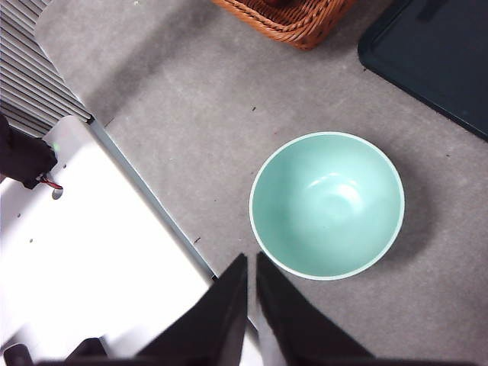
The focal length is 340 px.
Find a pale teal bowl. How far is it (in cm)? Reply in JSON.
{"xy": [328, 200], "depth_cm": 32.2}
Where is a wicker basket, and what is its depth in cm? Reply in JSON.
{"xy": [302, 23], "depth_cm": 31.9}
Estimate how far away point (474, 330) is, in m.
0.25
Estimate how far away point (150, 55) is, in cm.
47.7
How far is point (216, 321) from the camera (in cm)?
7.8
